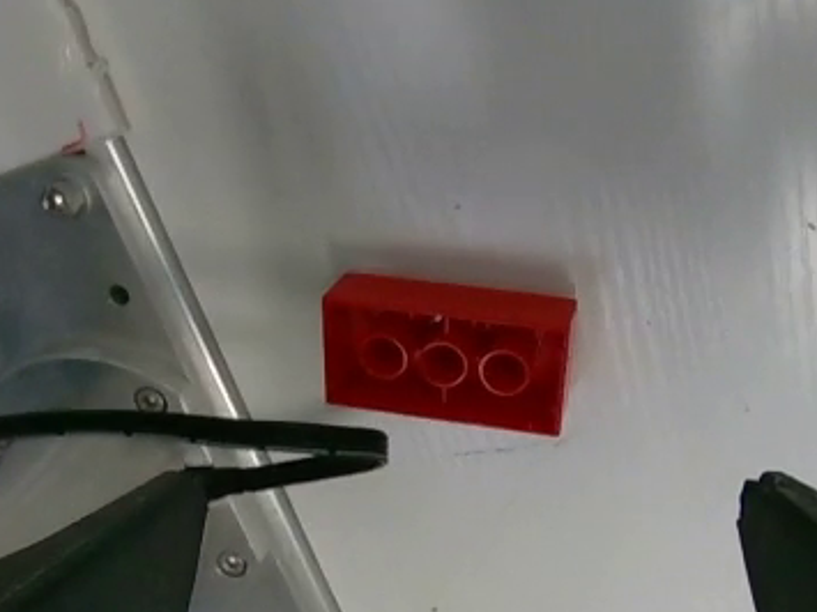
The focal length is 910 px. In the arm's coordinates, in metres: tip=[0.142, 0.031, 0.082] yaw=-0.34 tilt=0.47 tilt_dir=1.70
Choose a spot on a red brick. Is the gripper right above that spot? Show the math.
Red brick: pixel (447, 357)
Going straight down, the gripper lands at: (546, 308)
Gap right in the picture: about -0.025 m
Gap up in the picture: about -0.014 m
Picture right, in the arm's axes = (cos(yaw), sin(yaw)) = (cos(-0.34), sin(-0.34)) = (0.943, -0.333)
Picture up, in the arm's axes = (-sin(yaw), cos(yaw)) = (0.333, 0.943)
Move = gap right * picture right + gap up * picture up = -0.025 * (0.943, -0.333) + (-0.014) * (0.333, 0.943) = (-0.028, -0.005) m
Target = tip + move = (0.142, 0.031) + (-0.028, -0.005) = (0.114, 0.026) m
Length of the move = sqrt((-0.028)^2 + (-0.005)^2) = 0.028 m
Lined up (within 0.02 m)? 0.028 >= 0.02, so no
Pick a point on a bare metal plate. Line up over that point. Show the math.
Bare metal plate: pixel (77, 284)
Going straight down, the gripper lands at: (546, 308)
Gap right in the picture: about -0.120 m
Gap up in the picture: about 0.003 m
Picture right, in the arm's axes = (cos(yaw), sin(yaw)) = (cos(-0.34), sin(-0.34)) = (0.943, -0.333)
Picture up, in the arm's axes = (-sin(yaw), cos(yaw)) = (0.333, 0.943)
Move = gap right * picture right + gap up * picture up = -0.120 * (0.943, -0.333) + 0.003 * (0.333, 0.943) = (-0.112, 0.043) m
Target = tip + move = (0.142, 0.031) + (-0.112, 0.043) = (0.030, 0.074) m
Length of the move = sqrt((-0.112)^2 + 0.043^2) = 0.120 m
Lined up already (within 0.02 m)? 0.120 >= 0.02, so no
